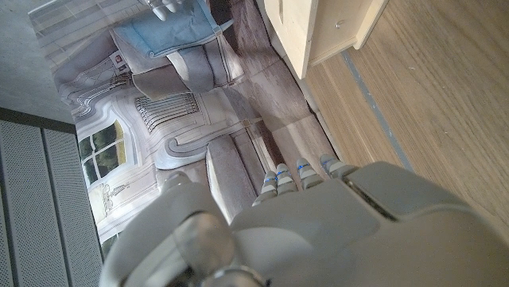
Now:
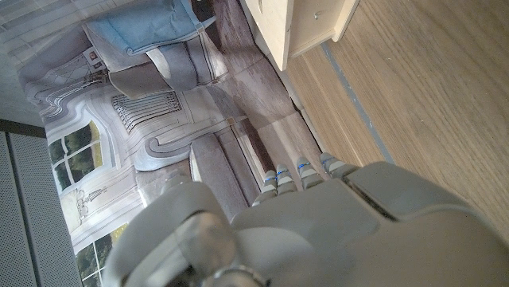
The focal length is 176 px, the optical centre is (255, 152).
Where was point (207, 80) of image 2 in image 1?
[223, 82]
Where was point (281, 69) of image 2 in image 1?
[300, 77]
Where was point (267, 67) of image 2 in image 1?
[283, 69]
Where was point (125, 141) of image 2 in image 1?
[146, 140]
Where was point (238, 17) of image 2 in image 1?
[255, 20]
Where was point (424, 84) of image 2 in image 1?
[449, 95]
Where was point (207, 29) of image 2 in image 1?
[225, 32]
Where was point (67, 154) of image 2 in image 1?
[94, 151]
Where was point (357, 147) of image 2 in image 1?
[375, 154]
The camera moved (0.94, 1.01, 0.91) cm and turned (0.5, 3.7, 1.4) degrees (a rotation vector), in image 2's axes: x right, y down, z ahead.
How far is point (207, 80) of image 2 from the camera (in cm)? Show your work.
In image 1: (223, 82)
Lens distortion: small, but non-square pixels can throw off triangulation
Depth ≈ 64.5 cm
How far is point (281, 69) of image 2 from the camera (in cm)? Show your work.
In image 1: (300, 77)
Lens distortion: small, but non-square pixels can throw off triangulation
Depth ≈ 28.6 cm
